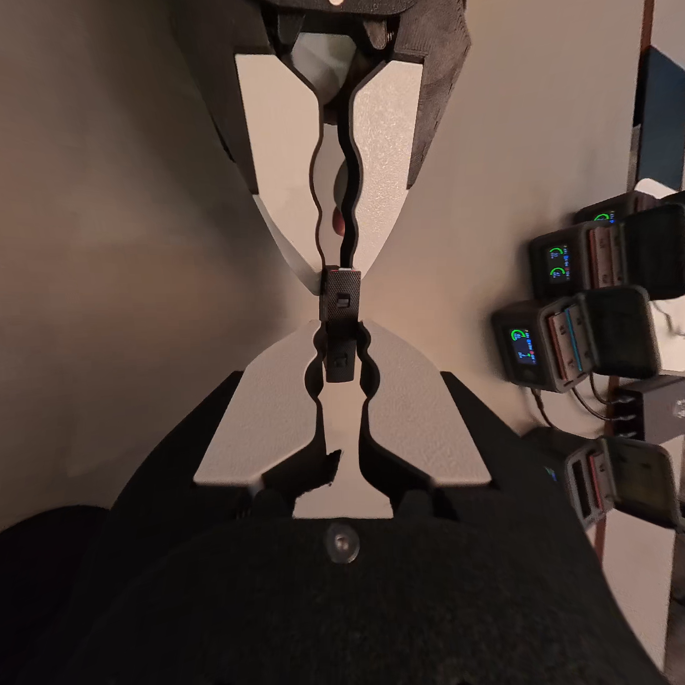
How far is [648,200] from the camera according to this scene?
0.27 m

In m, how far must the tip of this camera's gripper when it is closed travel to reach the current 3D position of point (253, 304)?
0.09

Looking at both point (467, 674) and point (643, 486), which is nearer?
point (467, 674)

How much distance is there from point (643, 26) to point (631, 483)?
519 millimetres

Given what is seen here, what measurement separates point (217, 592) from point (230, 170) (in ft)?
0.73

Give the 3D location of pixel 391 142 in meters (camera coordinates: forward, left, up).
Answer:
(0.115, -0.020, 0.080)

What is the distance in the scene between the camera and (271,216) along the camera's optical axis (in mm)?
120

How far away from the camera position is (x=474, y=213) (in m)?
0.27

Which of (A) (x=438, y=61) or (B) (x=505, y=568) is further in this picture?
(A) (x=438, y=61)

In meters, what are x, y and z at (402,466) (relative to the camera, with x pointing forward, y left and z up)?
(0.066, -0.014, -0.029)

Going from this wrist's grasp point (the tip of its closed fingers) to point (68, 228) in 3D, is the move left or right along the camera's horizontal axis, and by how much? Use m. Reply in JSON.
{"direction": "left", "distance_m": 0.158}

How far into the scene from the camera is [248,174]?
0.360ft

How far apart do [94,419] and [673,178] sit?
0.66 m

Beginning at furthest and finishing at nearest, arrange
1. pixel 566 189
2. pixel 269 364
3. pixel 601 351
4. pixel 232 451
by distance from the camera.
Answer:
pixel 566 189 > pixel 601 351 > pixel 269 364 > pixel 232 451

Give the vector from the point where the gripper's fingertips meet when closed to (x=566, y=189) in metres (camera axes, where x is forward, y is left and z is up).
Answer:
(0.160, -0.237, 0.154)

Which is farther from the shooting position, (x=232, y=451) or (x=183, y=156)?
(x=183, y=156)

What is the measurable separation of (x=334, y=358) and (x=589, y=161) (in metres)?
0.39

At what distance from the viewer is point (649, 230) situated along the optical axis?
0.24 m

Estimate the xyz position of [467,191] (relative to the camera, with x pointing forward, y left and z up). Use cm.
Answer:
(26.2, -11.4, 13.7)

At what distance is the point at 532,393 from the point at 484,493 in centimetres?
27.3

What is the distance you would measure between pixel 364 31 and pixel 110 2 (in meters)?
0.19

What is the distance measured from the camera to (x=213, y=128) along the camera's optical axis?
0.623ft

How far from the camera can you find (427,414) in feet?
0.26

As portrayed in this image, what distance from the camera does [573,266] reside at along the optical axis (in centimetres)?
25.1

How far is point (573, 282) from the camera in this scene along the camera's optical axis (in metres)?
0.25

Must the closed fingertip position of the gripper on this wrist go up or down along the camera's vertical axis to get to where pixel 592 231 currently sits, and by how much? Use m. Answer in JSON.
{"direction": "up", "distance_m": 0.084}

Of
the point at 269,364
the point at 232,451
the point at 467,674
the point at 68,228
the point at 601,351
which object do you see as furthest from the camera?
the point at 601,351
